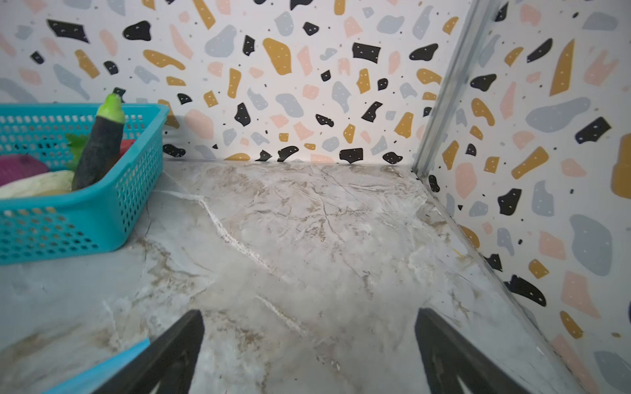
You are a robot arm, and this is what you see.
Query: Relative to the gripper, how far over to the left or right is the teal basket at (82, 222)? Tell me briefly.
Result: Measured left/right from the fingertips, the teal basket at (82, 222) sits 23.5 cm left.
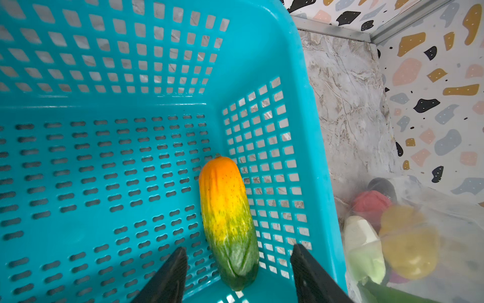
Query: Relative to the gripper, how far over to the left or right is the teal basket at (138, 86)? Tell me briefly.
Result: Measured left/right from the fingertips, the teal basket at (138, 86) sits 8.6 cm left.
